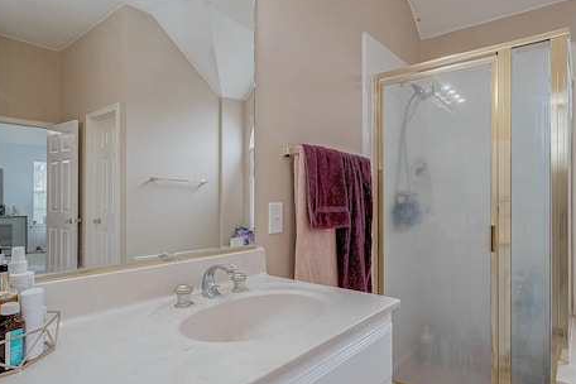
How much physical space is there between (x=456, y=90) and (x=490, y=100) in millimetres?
179

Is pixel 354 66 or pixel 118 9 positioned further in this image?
pixel 354 66

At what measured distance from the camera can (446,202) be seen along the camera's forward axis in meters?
1.85

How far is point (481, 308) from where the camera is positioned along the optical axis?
1.71 meters

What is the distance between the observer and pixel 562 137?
147 centimetres

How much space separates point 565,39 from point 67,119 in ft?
5.91

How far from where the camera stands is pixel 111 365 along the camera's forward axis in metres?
0.60

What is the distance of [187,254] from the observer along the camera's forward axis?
1127 mm

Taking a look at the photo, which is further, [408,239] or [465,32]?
[465,32]

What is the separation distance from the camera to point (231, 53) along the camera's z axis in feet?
4.22

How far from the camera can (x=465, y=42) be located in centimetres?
251

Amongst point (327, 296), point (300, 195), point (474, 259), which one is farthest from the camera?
point (474, 259)

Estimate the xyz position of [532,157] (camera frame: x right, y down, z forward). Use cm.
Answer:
(104, -15, 156)

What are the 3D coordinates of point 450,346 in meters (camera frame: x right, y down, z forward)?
(0.82, 0.78, 1.83)

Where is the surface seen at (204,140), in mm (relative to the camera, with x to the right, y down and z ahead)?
(-276, -168, 1210)

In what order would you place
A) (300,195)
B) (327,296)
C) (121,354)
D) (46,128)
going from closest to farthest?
(121,354) → (46,128) → (327,296) → (300,195)

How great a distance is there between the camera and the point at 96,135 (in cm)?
95

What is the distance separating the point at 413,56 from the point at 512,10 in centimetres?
62

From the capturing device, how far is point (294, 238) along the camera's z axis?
4.92 ft

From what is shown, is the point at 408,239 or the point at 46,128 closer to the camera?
the point at 46,128

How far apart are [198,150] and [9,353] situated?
74 centimetres

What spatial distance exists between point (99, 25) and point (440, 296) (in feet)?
6.11

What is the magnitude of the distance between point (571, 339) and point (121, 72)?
228 cm
